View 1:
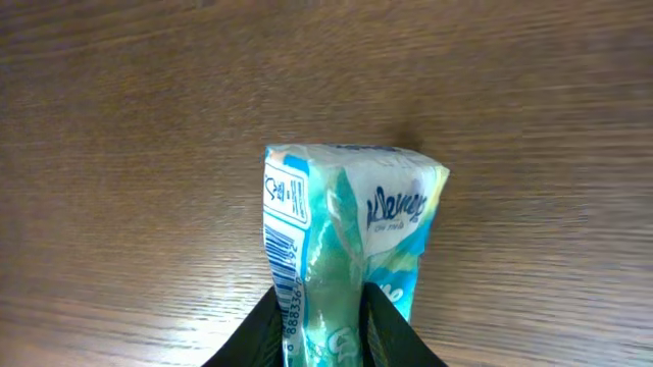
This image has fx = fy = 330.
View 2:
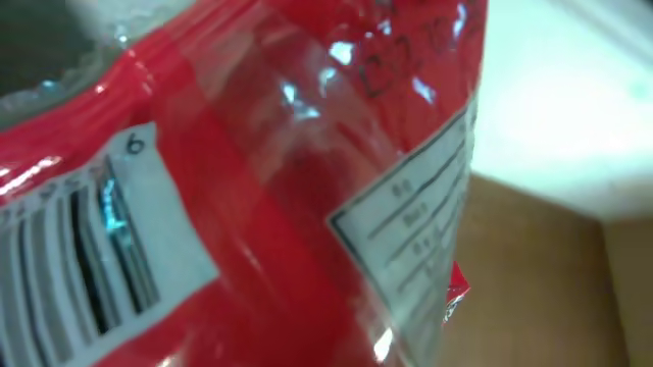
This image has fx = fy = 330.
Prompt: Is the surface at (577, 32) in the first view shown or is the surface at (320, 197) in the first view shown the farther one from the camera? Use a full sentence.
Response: Of the surface at (577, 32) in the first view shown and the surface at (320, 197) in the first view shown, the one farther from the camera is the surface at (577, 32) in the first view shown.

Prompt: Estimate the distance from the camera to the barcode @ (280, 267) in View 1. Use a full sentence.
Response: The camera is separated from the barcode @ (280, 267) in View 1 by 78 mm.

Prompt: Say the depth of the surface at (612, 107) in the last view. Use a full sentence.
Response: Along the camera's viewing axis, the surface at (612, 107) in the last view is 508 mm out.

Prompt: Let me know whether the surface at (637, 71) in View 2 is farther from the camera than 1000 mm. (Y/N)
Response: N

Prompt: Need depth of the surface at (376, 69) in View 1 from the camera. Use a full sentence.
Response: The surface at (376, 69) in View 1 appears at a camera distance of 115 mm.

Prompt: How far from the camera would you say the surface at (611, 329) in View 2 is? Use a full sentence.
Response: The camera depth at the surface at (611, 329) in View 2 is 846 mm.

